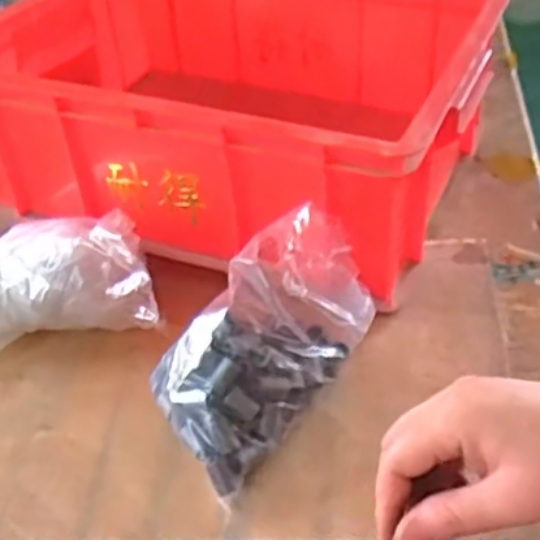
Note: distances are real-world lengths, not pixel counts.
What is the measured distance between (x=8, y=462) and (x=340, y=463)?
0.214 metres

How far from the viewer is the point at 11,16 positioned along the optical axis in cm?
66.1

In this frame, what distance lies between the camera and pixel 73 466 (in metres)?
0.501

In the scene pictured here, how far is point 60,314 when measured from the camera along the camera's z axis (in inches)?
21.71

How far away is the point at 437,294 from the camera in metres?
0.564

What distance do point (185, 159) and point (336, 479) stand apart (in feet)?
0.772

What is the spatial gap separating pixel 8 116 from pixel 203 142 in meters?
0.181

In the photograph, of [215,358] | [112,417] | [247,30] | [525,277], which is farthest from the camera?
[247,30]

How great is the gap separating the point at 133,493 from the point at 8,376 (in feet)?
0.510

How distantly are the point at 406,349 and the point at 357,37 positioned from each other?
338mm

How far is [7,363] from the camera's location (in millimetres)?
585

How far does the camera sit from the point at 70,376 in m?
0.561

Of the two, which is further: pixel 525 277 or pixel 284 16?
pixel 284 16

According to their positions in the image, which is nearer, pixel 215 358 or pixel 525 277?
pixel 215 358

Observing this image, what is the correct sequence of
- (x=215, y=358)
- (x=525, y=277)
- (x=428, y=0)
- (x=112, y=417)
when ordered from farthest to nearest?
1. (x=428, y=0)
2. (x=525, y=277)
3. (x=112, y=417)
4. (x=215, y=358)

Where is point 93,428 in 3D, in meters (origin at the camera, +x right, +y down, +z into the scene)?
(-0.115, 0.103, 0.520)

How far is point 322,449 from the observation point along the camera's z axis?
1.575 feet

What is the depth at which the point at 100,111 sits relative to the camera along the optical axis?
0.537 metres

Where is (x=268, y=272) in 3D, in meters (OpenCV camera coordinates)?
(-0.001, 0.001, 0.461)

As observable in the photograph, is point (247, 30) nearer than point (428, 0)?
No

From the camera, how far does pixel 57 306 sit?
21.45 inches

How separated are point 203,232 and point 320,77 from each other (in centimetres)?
26.4

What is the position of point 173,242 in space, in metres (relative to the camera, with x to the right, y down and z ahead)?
(-0.074, -0.021, 0.606)
